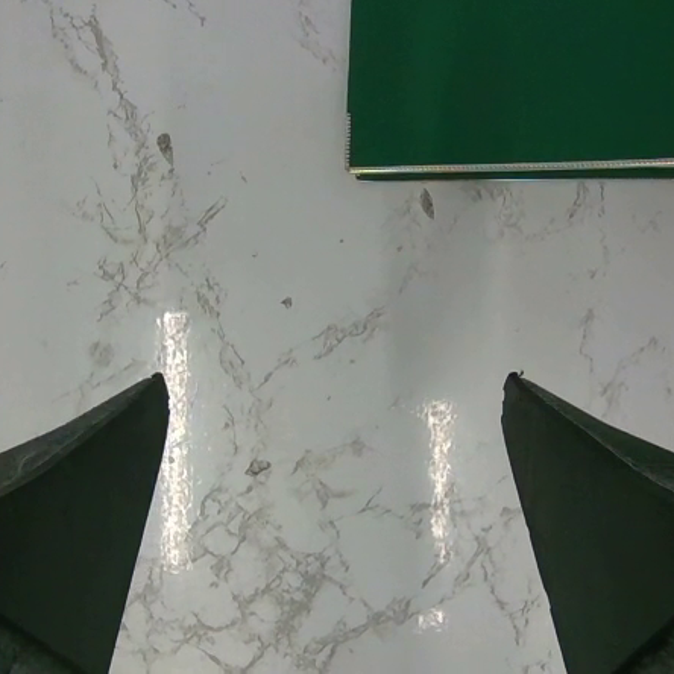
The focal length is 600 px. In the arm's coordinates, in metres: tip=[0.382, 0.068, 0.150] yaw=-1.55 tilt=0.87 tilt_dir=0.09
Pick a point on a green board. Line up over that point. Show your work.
Green board: pixel (506, 59)
Going straight down, the gripper lands at: (358, 355)
Error right in the picture ≈ 0.066 m
Error up in the picture ≈ 0.128 m
Picture right, in the arm's axes = (cos(yaw), sin(yaw)) = (cos(-1.55), sin(-1.55)) = (0.021, -1.000)
Picture up, in the arm's axes = (-sin(yaw), cos(yaw)) = (1.000, 0.021)
Move = error right * picture right + error up * picture up = 0.066 * (0.021, -1.000) + 0.128 * (1.000, 0.021) = (0.129, -0.063) m
Goal = tip + move = (0.382, 0.068) + (0.129, -0.063) = (0.511, 0.005) m
Distance to move = sqrt(0.129^2 + (-0.063)^2) = 0.144 m
Lined up before moving (within 0.02 m)? 0.144 >= 0.02, so no
